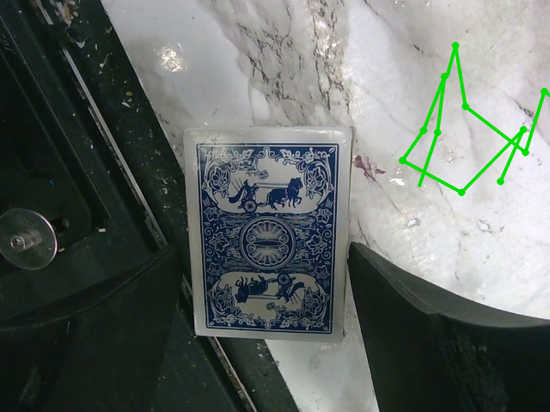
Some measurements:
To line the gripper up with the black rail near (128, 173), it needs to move 7.0 cm to the left.
